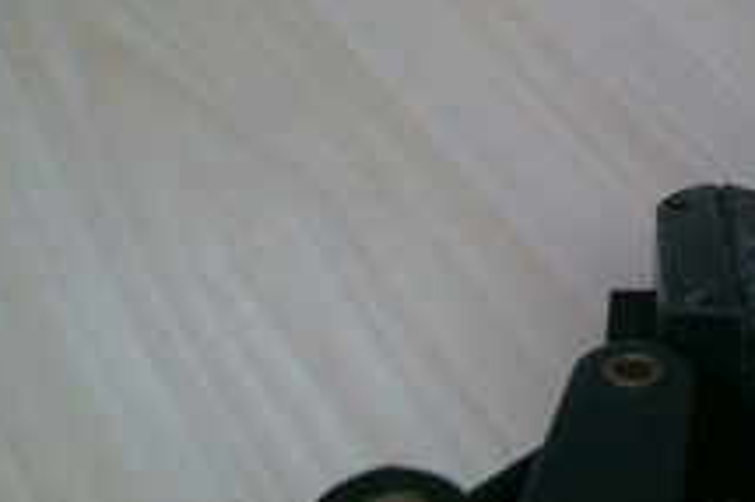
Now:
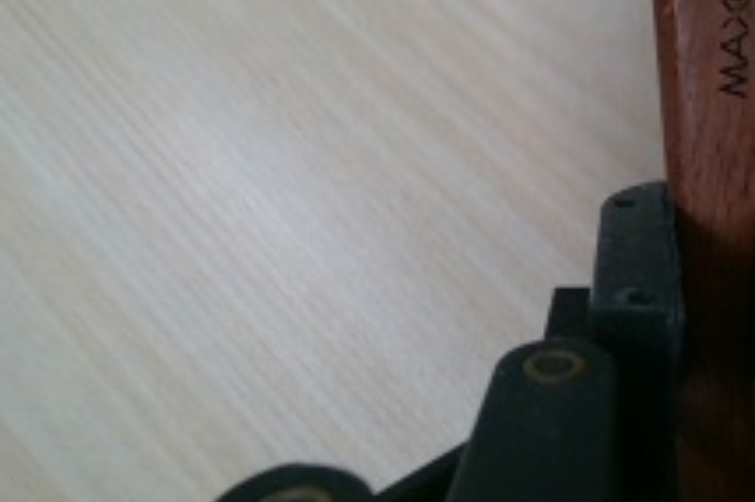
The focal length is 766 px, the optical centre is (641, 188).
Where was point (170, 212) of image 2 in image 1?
out of view
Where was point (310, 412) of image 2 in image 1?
[697, 79]
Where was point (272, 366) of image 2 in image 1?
[656, 42]
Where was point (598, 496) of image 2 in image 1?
on the gripper
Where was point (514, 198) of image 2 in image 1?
out of view
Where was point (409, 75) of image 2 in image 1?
out of view
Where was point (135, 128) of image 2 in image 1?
out of view
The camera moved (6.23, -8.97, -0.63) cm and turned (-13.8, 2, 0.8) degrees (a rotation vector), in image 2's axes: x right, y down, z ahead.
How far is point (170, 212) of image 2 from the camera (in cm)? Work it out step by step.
Match in image 1: out of view, so can't triangulate
Estimated depth ≈ 13.7 cm
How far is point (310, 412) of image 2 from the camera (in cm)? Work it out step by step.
Match in image 1: (697, 79)
Lens distortion: small
Corrected for the turn = (697, 79) rotated by (13.8, -2, -0.8) degrees = (670, -120)
Disparity in y = -120 - 412 = -532 px
Pixels from centre = -120 - 188 = -308 px
Depth = (focal length * move down - pixels from centre * move ahead) / disparity = (766 * (-8.97) - (-308) * (-0.63)) / (-532) = (-6871.02 - 194.04) / (-532) = -7065.06 / (-532) = 13.3 cm
